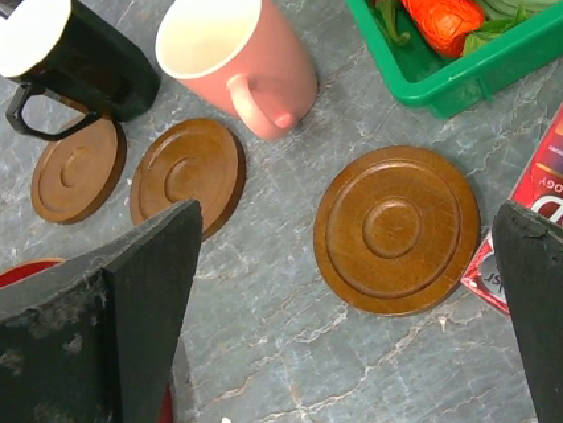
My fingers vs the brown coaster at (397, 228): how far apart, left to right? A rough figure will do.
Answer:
Right by 0.03 m
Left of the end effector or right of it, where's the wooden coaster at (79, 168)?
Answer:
Left
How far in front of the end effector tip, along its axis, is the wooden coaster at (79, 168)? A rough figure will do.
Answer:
About 0.22 m
